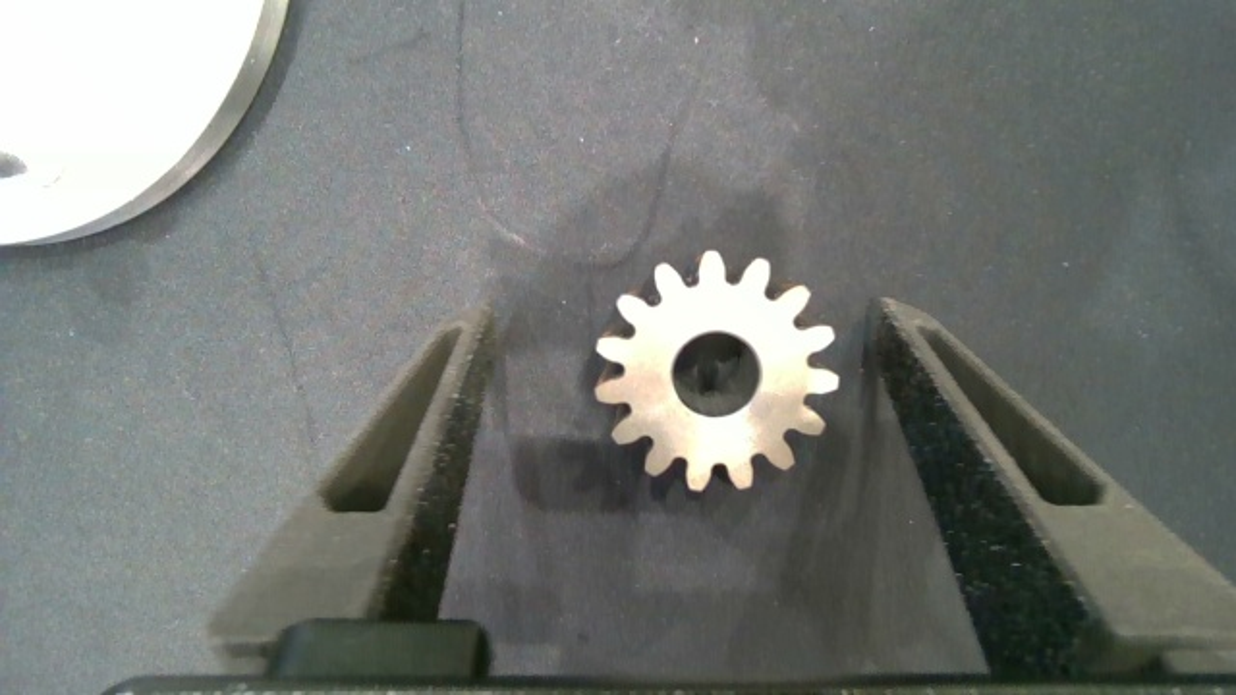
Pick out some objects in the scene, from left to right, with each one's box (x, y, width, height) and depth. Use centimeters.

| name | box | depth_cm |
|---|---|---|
| silver metal disc | [0, 0, 286, 245] | 12.4 |
| small metal gear | [595, 251, 243, 239] | 13.0 |

